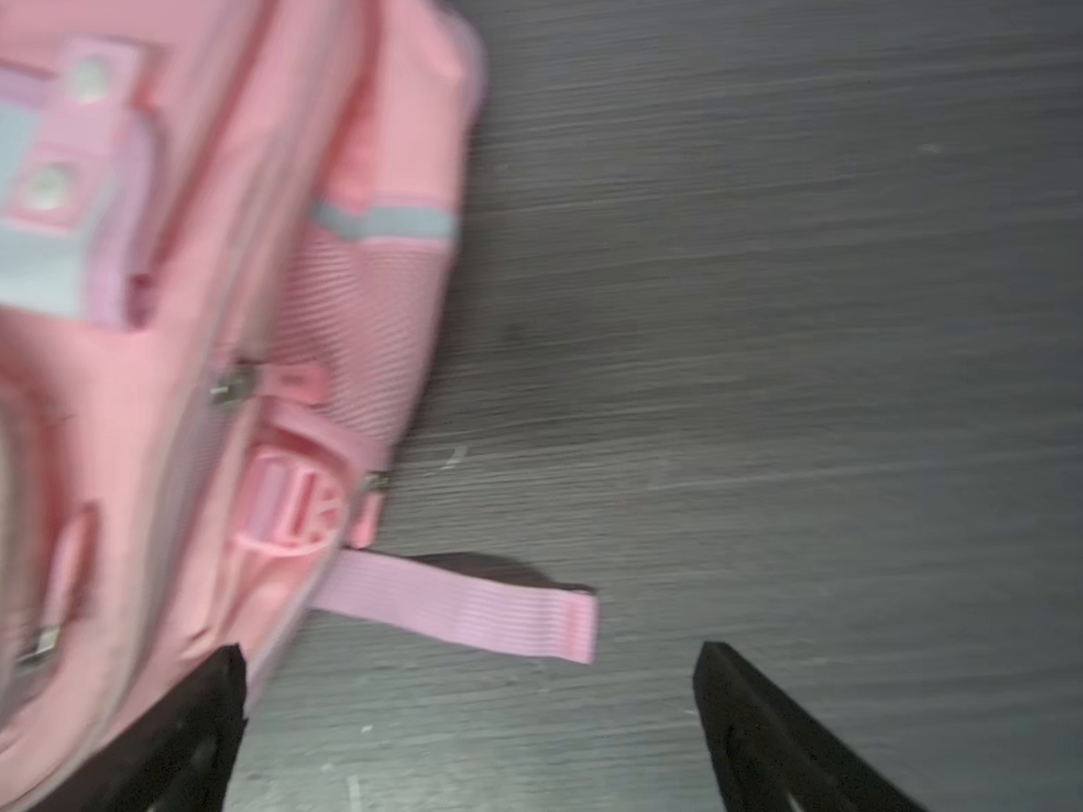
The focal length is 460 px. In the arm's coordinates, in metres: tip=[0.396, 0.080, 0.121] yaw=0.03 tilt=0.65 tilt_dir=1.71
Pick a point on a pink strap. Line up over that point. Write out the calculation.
Pink strap: at (502, 618)
Spot straight below the gripper: (497, 574)
Error right in the picture ≈ 0.003 m
Error up in the picture ≈ -0.015 m
Picture right, in the arm's axes = (cos(yaw), sin(yaw)) = (cos(0.03), sin(0.03)) = (1.000, 0.030)
Picture up, in the arm's axes = (-sin(yaw), cos(yaw)) = (-0.030, 1.000)
Move = error right × picture right + error up × picture up = 0.003 × (1.000, 0.030) + (-0.015) × (-0.030, 1.000) = (0.003, -0.015) m
New position = tip + move = (0.396, 0.080) + (0.003, -0.015) = (0.399, 0.065) m
Length of the move = √(0.003² + (-0.015)²) = 0.015 m
Lined up already (within 0.02 m)? 0.015 < 0.02, so yes
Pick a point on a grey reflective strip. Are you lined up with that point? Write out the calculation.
Grey reflective strip: at (401, 223)
Spot straight below the gripper: (497, 574)
Error right in the picture ≈ -0.030 m
Error up in the picture ≈ 0.124 m
Picture right, in the arm's axes = (cos(yaw), sin(yaw)) = (cos(0.03), sin(0.03)) = (1.000, 0.030)
Picture up, in the arm's axes = (-sin(yaw), cos(yaw)) = (-0.030, 1.000)
Move = error right × picture right + error up × picture up = -0.030 × (1.000, 0.030) + 0.124 × (-0.030, 1.000) = (-0.034, 0.123) m
New position = tip + move = (0.396, 0.080) + (-0.034, 0.123) = (0.362, 0.203) m
Length of the move = √((-0.034)² + 0.123²) = 0.128 m
Lined up (within 0.02 m)? 0.128 ≥ 0.02, so no
